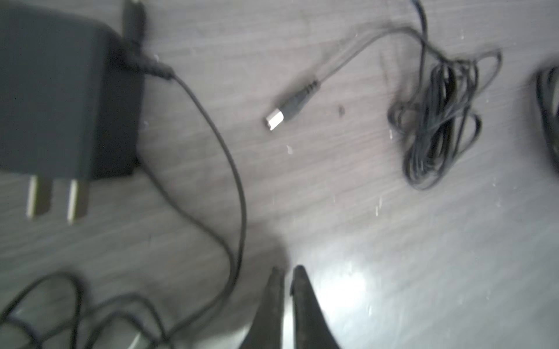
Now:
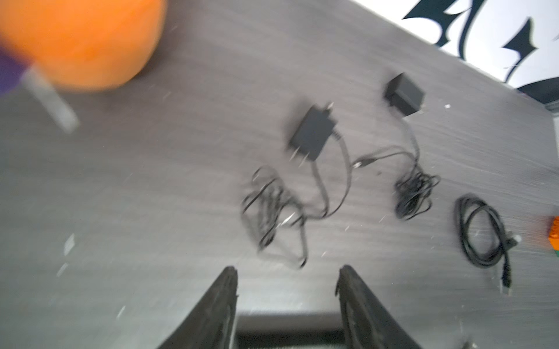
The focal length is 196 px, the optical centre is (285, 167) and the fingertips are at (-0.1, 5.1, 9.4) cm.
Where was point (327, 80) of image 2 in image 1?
out of view
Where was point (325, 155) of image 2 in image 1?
[178, 135]
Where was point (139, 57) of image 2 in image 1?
out of view
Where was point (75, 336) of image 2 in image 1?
out of view
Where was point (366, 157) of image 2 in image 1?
[298, 87]
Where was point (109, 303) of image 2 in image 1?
out of view
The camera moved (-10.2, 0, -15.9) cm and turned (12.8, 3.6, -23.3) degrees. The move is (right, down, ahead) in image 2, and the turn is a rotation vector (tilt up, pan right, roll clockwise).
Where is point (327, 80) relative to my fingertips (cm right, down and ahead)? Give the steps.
Same point in image 1: out of view, so can't triangulate
Estimated depth ≈ 27.5 cm
Right of the camera ≈ 5.8 cm
Down from the camera ≈ -11.3 cm
Offset = (right, down, depth) - fingertips = (5.8, -11.3, 27.5) - (-0.1, 5.1, 9.4) = (5.9, -16.4, 18.1) cm
Would closing now pinch that exact spot? no
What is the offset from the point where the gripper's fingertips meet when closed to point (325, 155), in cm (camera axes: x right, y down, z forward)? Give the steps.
Same point in image 1: (178, 135)
Lens distortion: small
Without the rotation = (178, 135) rotated by (-12.8, -3.6, 23.3) degrees = (179, 136)
Parallax in x = 179 - 325 = -146 px
Pixels from centre = 179 - 285 = -106 px
Depth = (focal length · move right - pixels from centre · move ahead) / parallax = (196 · (-10.2) - (-106) · (-15.9)) / (-146) = (-1999.2 - 1685.4) / (-146) = -3684.6 / (-146) = 25.2 cm
Right of the camera ≈ 5.2 cm
Down from the camera ≈ -1.4 cm
Offset = (right, down, depth) - fingertips = (5.2, -1.4, 25.2) - (-0.1, 5.1, 9.4) = (5.3, -6.5, 15.8) cm
Would closing now pinch that exact spot? no
